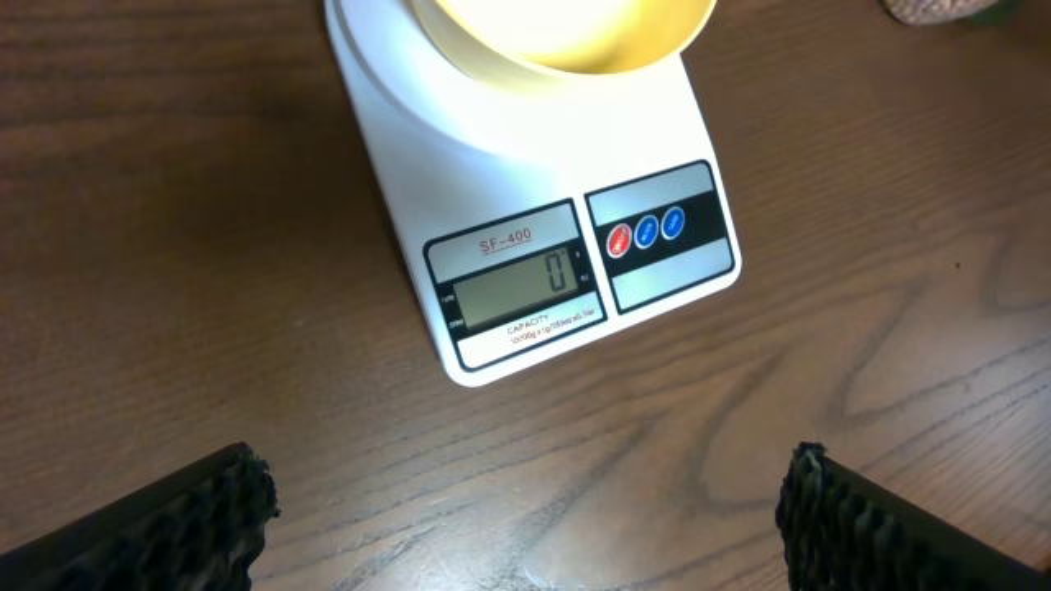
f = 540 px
Input: How far do you reckon the scale at (552, 187) is from the display at (534, 279) in centimetres?
Output: 4.0
Input: Can I get the width of the display in centimetres?
Output: 1.9
Input: How far is the display from me, looking through this camera in centimetres?
Output: 22.3
Input: how long is the thing, the display
(Unit: centimetres)
Output: 5.1
